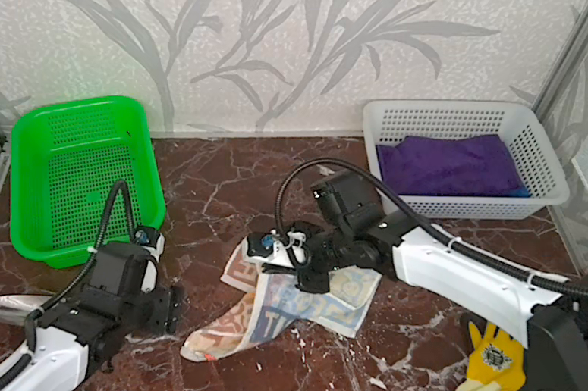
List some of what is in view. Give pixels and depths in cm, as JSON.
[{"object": "purple towel", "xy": [476, 163], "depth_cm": 115.2}, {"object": "white plastic basket", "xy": [514, 120], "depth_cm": 117.1}]
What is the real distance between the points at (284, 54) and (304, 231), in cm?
45.6
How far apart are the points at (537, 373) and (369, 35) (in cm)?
75.7
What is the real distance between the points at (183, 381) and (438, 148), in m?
0.70
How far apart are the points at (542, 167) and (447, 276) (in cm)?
62.4
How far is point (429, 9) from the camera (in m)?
1.06
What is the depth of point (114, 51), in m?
1.12
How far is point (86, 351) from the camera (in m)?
0.59
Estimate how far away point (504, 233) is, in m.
1.08
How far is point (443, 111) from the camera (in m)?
1.17
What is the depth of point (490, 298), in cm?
54.3
